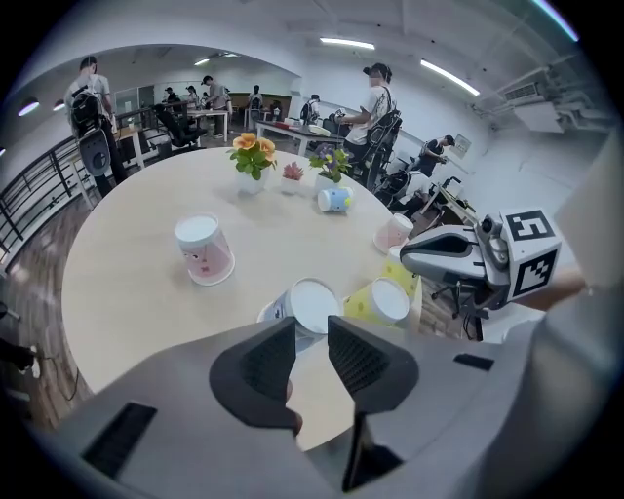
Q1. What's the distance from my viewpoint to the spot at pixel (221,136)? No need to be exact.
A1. 290 centimetres

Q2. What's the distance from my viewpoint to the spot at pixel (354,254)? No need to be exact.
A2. 30 centimetres

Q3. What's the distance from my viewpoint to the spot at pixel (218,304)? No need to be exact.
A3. 17 centimetres

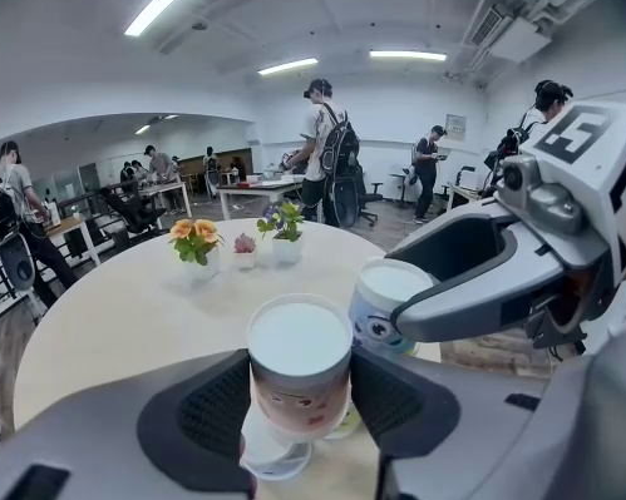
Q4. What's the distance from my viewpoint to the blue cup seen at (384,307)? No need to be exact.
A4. 11 centimetres

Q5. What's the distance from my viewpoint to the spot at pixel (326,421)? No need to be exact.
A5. 8 centimetres

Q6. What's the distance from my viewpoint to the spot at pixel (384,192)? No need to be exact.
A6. 425 centimetres

